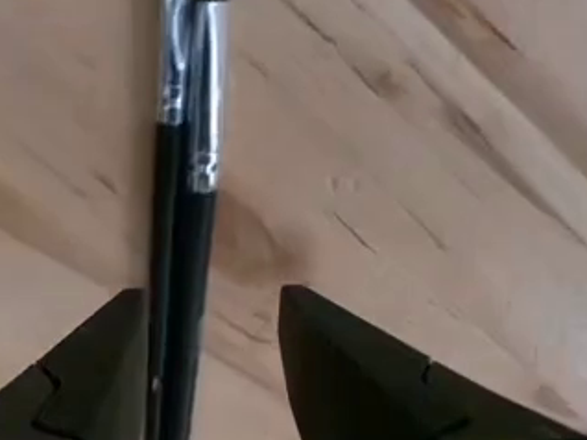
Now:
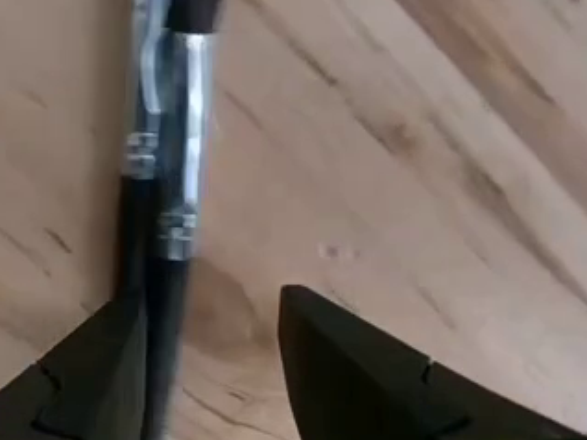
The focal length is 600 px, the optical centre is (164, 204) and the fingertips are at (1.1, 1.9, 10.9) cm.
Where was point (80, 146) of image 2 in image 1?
[121, 101]
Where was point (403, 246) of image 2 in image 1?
[396, 177]
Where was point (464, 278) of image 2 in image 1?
[450, 203]
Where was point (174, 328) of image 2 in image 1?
[203, 256]
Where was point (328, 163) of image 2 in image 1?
[328, 107]
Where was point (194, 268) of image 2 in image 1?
[219, 201]
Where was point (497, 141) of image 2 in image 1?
[470, 83]
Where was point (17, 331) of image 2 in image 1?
[72, 264]
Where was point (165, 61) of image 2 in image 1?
[188, 27]
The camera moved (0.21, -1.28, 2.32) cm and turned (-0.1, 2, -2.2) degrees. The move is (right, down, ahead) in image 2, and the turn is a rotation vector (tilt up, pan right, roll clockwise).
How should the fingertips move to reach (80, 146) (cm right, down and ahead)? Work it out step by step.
Match in image 1: (121, 101)
Lens distortion: small
With the camera's turn undone = (121, 101) rotated by (0.1, -2, 2.2) degrees = (104, 98)
Parallax in y = 98 - 146 = -48 px
Pixels from centre = 98 - 204 = -106 px
Depth = (focal length · move down - pixels from centre · move ahead) / parallax = (600 · (-1.28) - (-106) · 2.32) / (-48) = (-768 - (-245.92)) / (-48) = -522.08 / (-48) = 10.9 cm
Right of the camera = (x - centre x) · depth / focal length = (80 - 164) · 10.9 / 600 = -1.5 cm
Down from the camera = (y - centre y) · depth / focal length = (146 - 204) · 10.9 / 600 = -1.1 cm
From the fingertips = (right, down, depth) - fingertips = (-1.5, -1.1, 10.9) - (1.1, 1.9, 10.9) = (-2.6, -3.0, 0.0) cm
Between the fingers? no
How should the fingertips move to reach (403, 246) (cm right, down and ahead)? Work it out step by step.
Match in image 1: (396, 177)
Lens distortion: small
With the camera's turn undone = (396, 177) rotated by (0.1, -2, 2.2) degrees = (373, 185)
Parallax in y = 185 - 246 = -61 px
Pixels from centre = 185 - 204 = -19 px
Depth = (focal length · move down - pixels from centre · move ahead) / parallax = (600 · (-1.28) - (-19) · 2.32) / (-61) = (-768 - (-44.08)) / (-61) = -723.92 / (-61) = 11.9 cm
Right of the camera = (x - centre x) · depth / focal length = (403 - 164) · 11.9 / 600 = 4.7 cm
Down from the camera = (y - centre y) · depth / focal length = (246 - 204) · 11.9 / 600 = 0.8 cm
From the fingertips = (right, down, depth) - fingertips = (4.7, 0.8, 11.9) - (1.1, 1.9, 10.9) = (3.6, -1.1, 1.0) cm
Between the fingers? maybe
